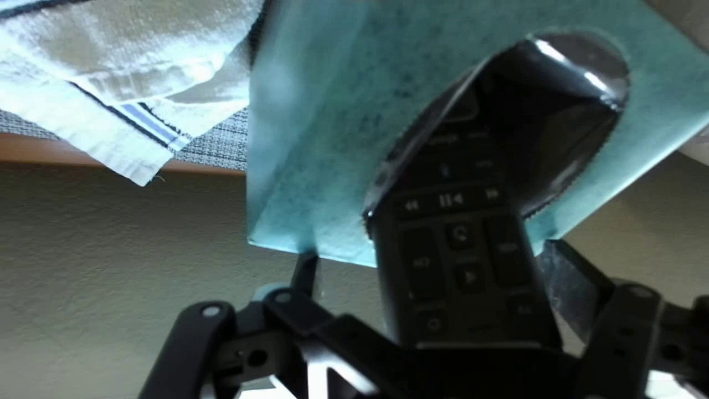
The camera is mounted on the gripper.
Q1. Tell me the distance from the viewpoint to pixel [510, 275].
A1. 10.9 cm.

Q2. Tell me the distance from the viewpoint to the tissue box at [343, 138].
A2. 10.5 cm.

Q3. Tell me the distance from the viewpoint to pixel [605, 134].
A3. 11.4 cm.

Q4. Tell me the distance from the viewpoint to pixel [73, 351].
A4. 25.6 cm.

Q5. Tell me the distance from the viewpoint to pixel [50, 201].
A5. 28.5 cm.

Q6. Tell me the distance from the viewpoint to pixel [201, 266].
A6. 31.2 cm.

